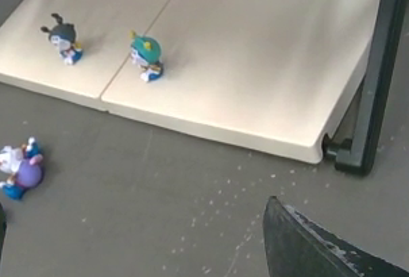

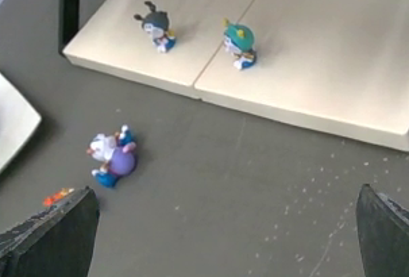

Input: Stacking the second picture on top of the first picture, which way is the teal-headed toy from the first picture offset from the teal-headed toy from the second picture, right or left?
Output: left
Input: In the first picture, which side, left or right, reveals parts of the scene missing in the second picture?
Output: right
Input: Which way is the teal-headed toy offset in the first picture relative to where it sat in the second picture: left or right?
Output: left
